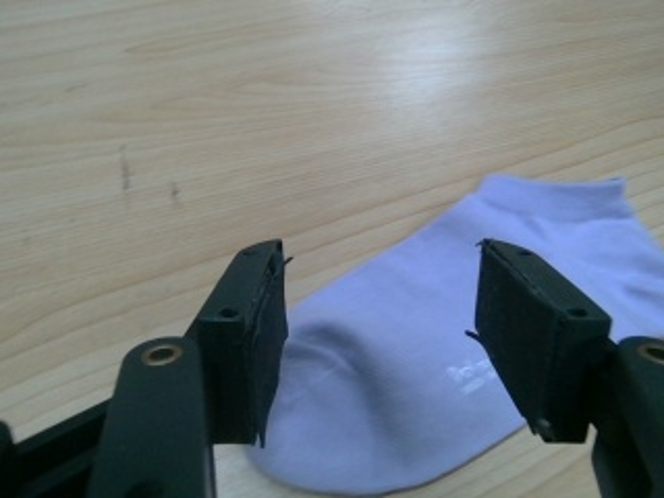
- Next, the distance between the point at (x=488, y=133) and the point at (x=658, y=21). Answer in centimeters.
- 17.7 centimeters.
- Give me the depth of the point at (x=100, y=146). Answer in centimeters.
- 22.1 centimeters.
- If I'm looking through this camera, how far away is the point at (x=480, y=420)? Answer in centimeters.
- 14.9 centimeters.
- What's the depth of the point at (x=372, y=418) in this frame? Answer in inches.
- 5.8 inches.
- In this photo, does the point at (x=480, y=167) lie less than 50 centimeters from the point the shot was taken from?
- Yes.
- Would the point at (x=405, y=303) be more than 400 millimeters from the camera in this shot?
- No.
